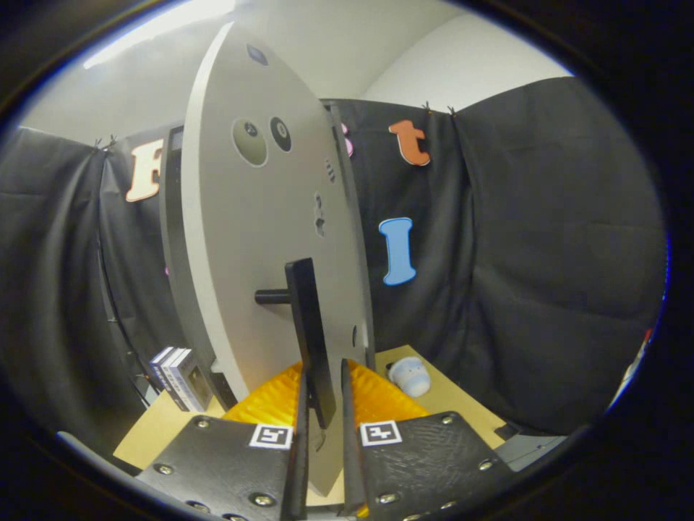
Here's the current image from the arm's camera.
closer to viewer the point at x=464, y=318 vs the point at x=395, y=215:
point at x=395, y=215
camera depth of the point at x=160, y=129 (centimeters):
66.1
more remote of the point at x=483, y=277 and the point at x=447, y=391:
point at x=483, y=277
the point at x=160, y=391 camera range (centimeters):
68.9
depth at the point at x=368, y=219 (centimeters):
94.5
